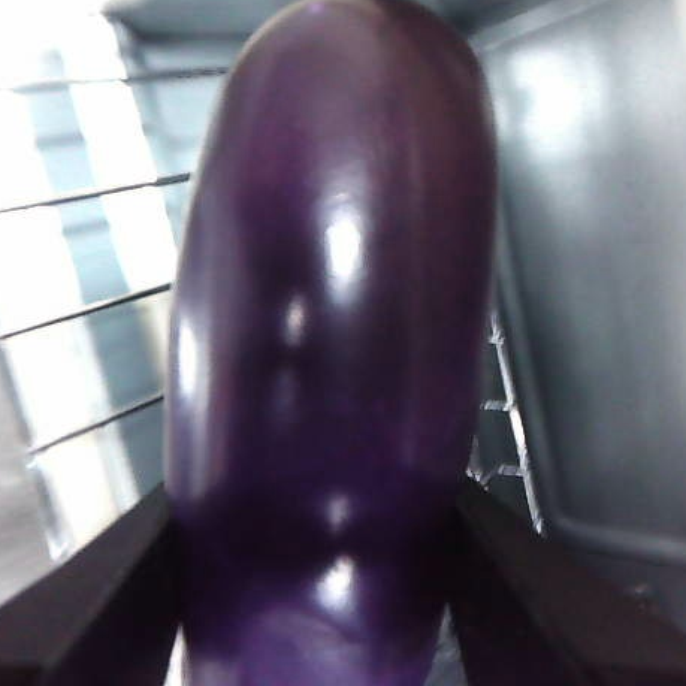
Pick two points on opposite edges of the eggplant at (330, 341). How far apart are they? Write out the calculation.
Physical size: about 4.1 cm
Edge pixels: (171, 330), (478, 353)
Apparent size = sqrt((478 - 171)^2 + (353 - 330)^2) = 308 px
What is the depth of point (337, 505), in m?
0.083
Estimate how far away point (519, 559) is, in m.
0.085
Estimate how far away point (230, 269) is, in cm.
8.1
